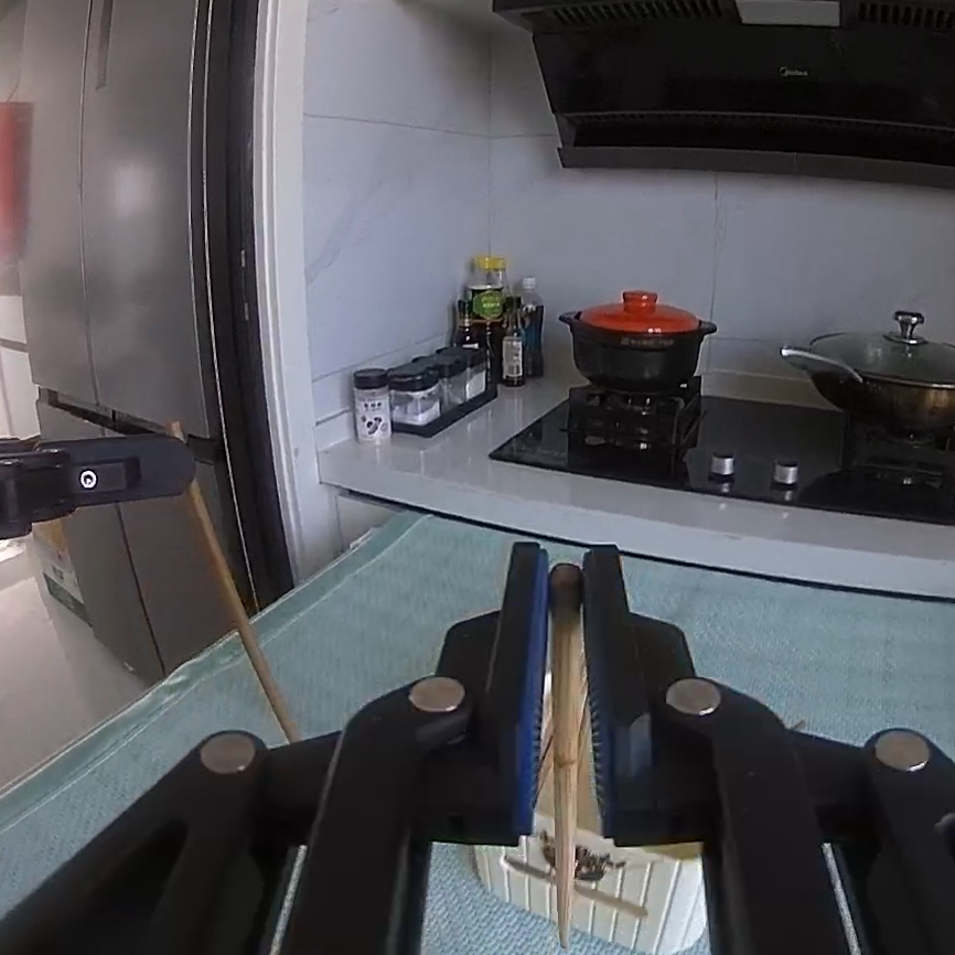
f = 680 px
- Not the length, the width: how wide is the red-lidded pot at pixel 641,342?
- Approx. 8.7 in
